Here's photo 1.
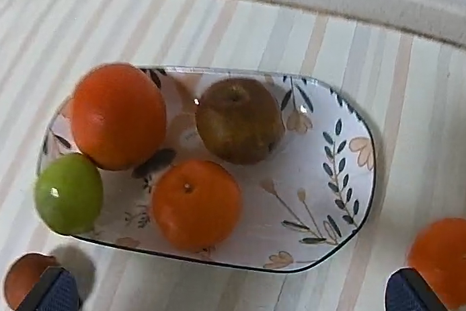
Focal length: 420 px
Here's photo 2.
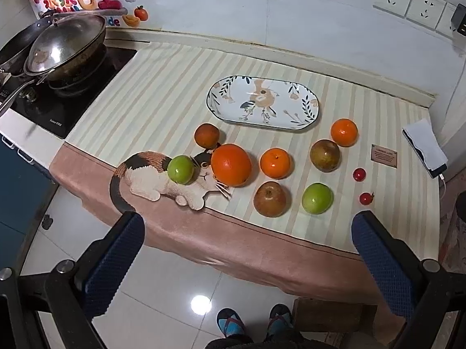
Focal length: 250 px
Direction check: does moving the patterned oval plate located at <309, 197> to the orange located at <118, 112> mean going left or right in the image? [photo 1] Left.
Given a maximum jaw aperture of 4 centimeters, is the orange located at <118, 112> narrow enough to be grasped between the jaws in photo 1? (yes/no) No.
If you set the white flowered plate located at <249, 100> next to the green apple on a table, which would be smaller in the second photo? The green apple.
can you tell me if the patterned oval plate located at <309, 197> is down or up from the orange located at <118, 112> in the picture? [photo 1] Down.
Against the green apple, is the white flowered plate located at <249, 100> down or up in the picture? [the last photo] Up.
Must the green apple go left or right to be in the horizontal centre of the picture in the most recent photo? Left.
